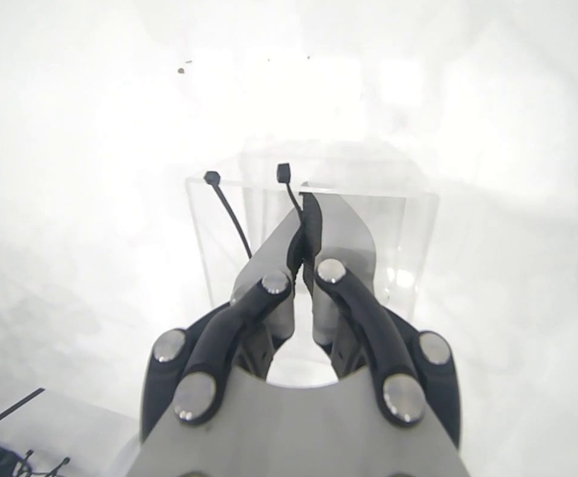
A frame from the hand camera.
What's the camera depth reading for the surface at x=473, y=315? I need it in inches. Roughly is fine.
6 inches
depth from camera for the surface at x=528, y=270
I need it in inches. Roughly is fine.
5 inches
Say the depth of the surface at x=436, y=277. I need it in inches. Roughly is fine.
6 inches
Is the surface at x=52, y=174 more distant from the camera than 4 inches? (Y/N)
Y
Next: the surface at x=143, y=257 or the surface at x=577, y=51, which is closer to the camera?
The surface at x=577, y=51
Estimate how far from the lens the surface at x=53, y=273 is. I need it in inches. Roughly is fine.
9 inches
